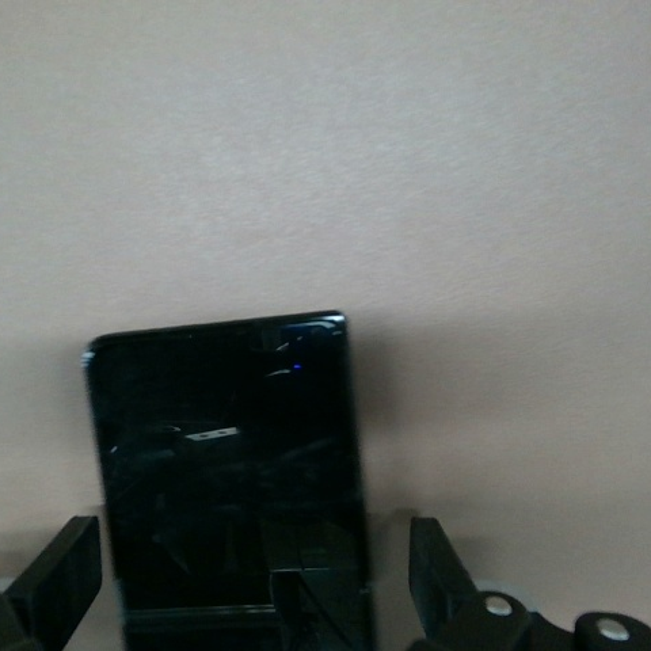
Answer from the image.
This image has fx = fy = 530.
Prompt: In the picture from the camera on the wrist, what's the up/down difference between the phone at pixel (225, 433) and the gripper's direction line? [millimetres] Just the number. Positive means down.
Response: -39

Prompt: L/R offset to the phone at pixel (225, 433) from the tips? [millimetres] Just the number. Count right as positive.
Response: -5

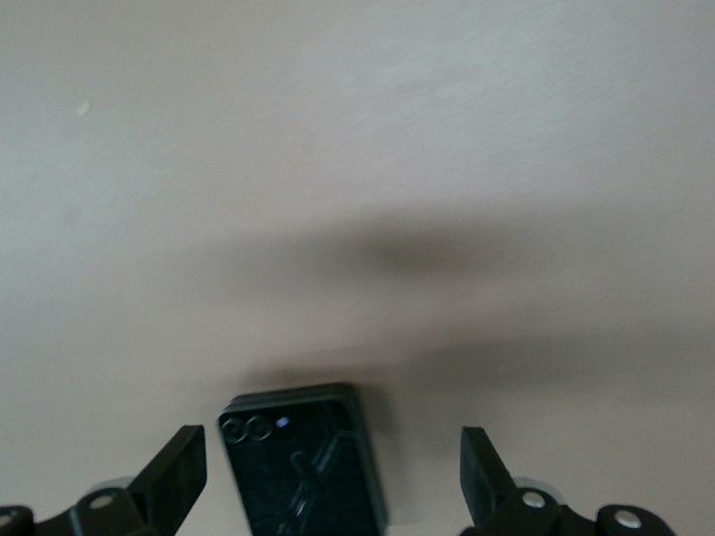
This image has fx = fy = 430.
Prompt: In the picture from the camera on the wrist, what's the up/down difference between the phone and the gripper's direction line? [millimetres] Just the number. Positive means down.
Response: +25

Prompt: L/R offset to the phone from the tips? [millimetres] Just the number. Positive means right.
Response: -21

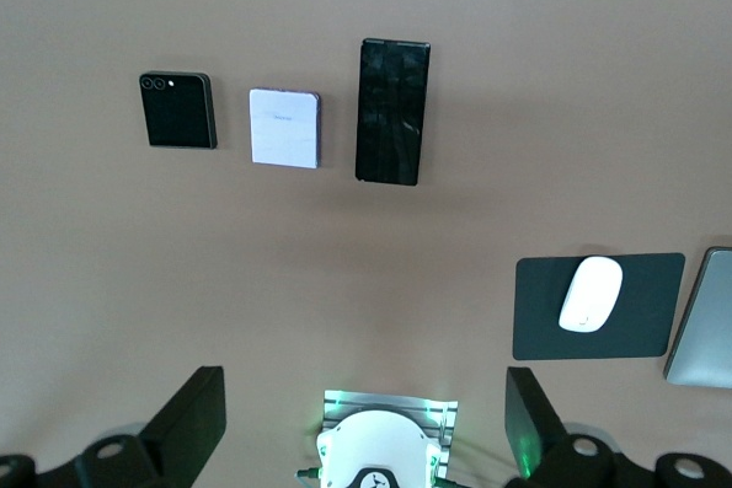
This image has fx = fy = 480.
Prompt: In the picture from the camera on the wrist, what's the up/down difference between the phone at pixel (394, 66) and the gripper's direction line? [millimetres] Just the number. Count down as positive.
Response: -170

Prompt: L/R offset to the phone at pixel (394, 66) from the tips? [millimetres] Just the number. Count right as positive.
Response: +8

